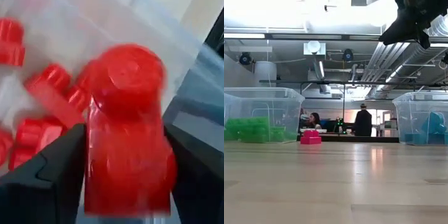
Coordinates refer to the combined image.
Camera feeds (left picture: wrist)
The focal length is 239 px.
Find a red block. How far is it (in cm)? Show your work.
Position in the image: (128, 132)
Edges: (87, 131), (163, 130)
Apparent span = sqrt((163 - 87)^2 + (131 - 130)^2) = 76 px
Actual span: about 2.7 cm
Distance from the camera = focal length * actual span / apparent span = 239 * 2.7 / 76 = 8.5 cm
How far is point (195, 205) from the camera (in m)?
0.07
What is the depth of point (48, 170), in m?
0.06
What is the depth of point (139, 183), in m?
0.08
